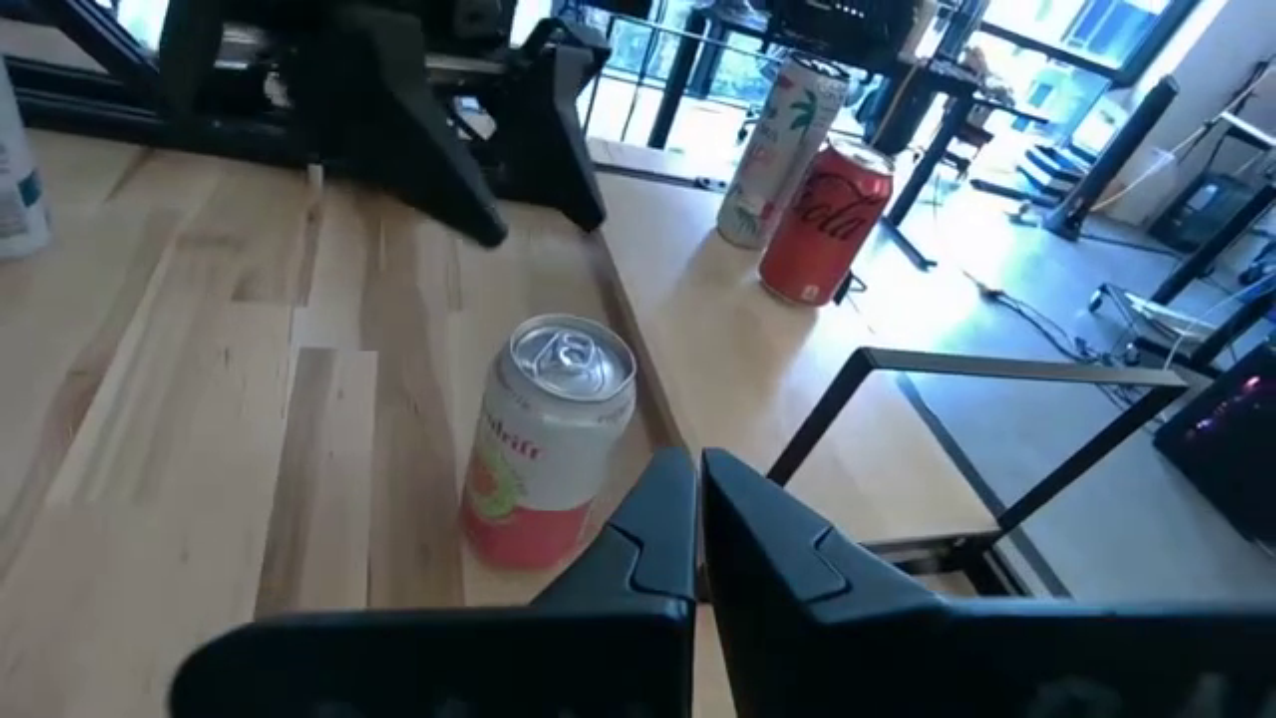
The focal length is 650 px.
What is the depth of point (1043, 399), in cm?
236.8
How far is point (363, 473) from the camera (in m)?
0.341
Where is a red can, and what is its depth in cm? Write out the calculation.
Location: (834, 210)
Edge pixels: (787, 297), (868, 148)
Apparent size = sqrt((868 - 787)^2 + (297 - 148)^2) = 170 px
Physical size ≈ 12.3 cm
Depth = focal length * physical size / apparent size = 650 * 12.3 / 170 = 47.0 cm
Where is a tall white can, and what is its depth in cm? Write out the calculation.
Location: (808, 92)
Edge pixels: (733, 241), (824, 61)
Apparent size = sqrt((824 - 733)^2 + (241 - 61)^2) = 202 px
Physical size ≈ 15.6 cm
Depth = focal length * physical size / apparent size = 650 * 15.6 / 202 = 50.2 cm
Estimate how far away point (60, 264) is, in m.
0.380
